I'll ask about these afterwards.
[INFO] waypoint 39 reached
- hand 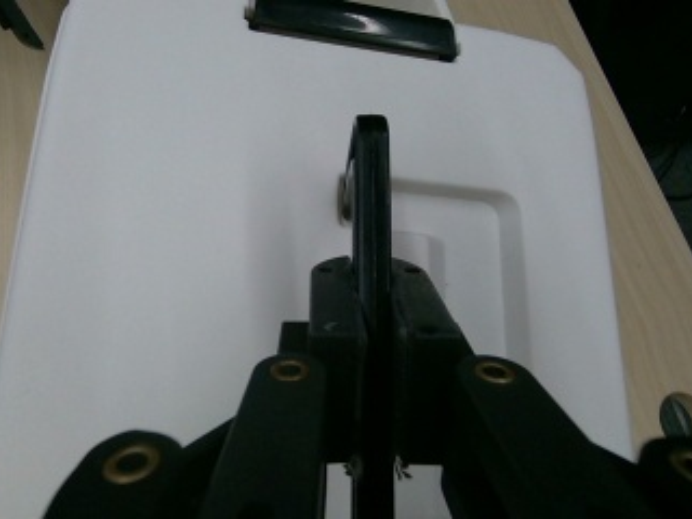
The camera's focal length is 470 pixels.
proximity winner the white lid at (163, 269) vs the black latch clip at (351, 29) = The white lid.
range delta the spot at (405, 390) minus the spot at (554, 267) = -0.06 meters.
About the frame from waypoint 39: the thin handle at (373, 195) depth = 0.09 meters.
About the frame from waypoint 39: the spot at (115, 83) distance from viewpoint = 0.11 meters.
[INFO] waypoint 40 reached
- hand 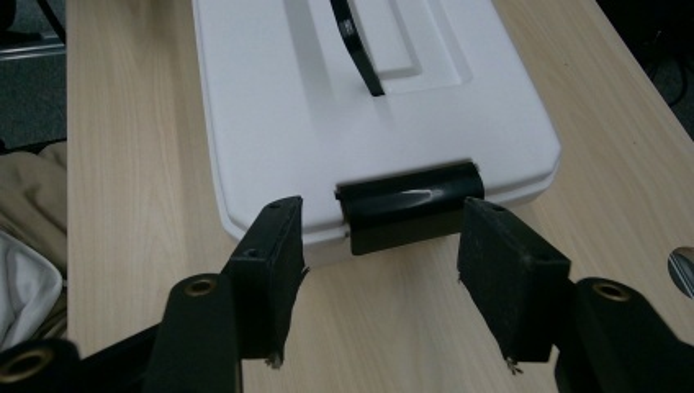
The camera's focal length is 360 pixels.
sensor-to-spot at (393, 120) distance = 0.18 meters.
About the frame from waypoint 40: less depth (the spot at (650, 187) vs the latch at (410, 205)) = The latch at (410, 205).
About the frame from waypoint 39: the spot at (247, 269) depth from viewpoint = 0.10 meters.
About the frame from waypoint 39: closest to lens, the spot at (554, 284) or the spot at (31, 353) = The spot at (31, 353).
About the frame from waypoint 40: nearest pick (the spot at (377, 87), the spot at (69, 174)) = The spot at (377, 87).
